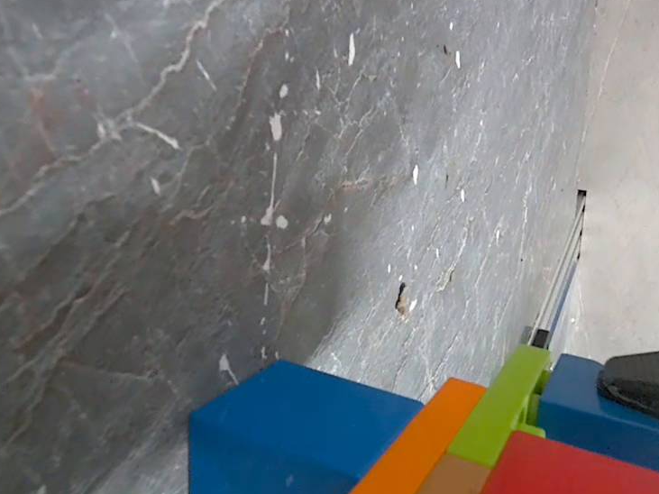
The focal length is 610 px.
### Depth of point (441, 354) from the viewer in millimeters?
As far as I can tell, point (441, 354) is 261 mm from the camera.

### Quick one: depth of point (68, 103) in millimeters?
From the lens, point (68, 103) is about 87 mm away.

### Relative to the camera, is point (68, 13) nearer than point (423, 411)? Reply YES or NO.
YES

### What's the distance from my viewpoint to point (292, 237) in millimeters?
From the lens, point (292, 237) is about 143 mm away.

### Compute the depth of point (329, 339) in camera coordinates. Report lengths in millimeters.
Point (329, 339) lies at roughly 167 mm from the camera.

### point (364, 86) further than 200 mm from cam
Reply YES or NO.
NO

